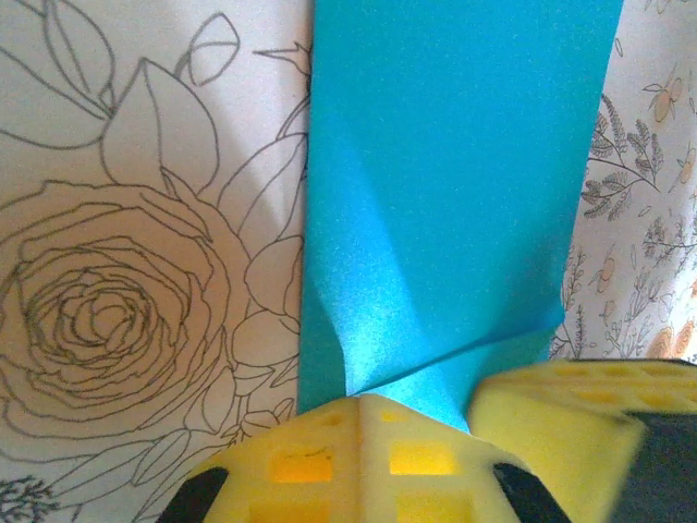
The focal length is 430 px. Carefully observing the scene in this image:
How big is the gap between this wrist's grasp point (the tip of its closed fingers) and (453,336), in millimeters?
31

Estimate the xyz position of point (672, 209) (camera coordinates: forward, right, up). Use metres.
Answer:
(0.181, 0.138, 0.023)

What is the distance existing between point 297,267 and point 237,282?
1.1 centimetres

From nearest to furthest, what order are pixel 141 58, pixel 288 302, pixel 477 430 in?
1. pixel 141 58
2. pixel 288 302
3. pixel 477 430

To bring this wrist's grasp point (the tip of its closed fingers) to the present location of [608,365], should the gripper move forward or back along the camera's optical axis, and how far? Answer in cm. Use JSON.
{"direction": "forward", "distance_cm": 3.1}

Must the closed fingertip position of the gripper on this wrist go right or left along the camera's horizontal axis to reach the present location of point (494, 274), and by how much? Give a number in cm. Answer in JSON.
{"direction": "right", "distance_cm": 3.5}

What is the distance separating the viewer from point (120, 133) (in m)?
0.055

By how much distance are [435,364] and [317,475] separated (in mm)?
45

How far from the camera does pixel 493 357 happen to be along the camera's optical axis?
4.68 inches

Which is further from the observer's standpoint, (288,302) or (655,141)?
(655,141)

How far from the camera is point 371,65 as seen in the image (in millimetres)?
73

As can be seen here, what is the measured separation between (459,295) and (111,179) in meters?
0.078

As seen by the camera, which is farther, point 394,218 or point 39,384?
point 394,218

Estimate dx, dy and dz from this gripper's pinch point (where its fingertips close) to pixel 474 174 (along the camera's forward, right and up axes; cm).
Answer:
(0.3, 2.6, 5.4)

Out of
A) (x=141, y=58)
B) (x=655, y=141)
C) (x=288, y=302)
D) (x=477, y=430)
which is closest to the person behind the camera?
(x=141, y=58)

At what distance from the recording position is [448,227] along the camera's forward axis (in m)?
0.096

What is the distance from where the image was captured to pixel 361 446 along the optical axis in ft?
0.226

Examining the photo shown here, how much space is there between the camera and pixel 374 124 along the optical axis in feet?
0.252

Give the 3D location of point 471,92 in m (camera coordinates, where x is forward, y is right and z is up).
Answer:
(0.089, 0.025, 0.036)

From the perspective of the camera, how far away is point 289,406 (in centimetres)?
8.3

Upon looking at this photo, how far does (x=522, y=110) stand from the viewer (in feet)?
0.330

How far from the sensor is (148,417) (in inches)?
2.63

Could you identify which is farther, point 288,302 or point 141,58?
point 288,302

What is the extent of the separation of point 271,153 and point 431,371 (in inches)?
2.61

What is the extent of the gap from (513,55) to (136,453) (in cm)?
10.7

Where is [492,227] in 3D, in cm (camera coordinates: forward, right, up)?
(10.5, 3.5, 0.9)
